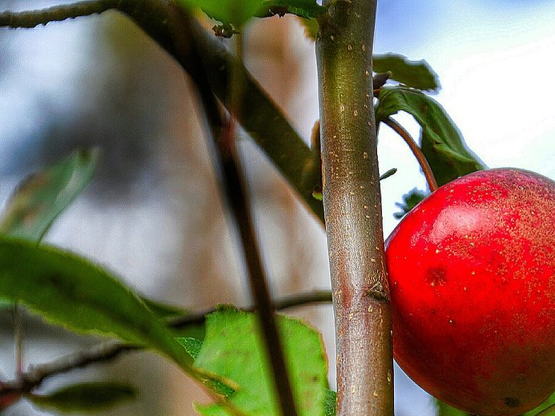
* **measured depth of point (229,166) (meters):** 0.213
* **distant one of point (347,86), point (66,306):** point (347,86)
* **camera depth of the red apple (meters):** 0.329
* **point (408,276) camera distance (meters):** 0.332
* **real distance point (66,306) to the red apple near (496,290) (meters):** 0.117
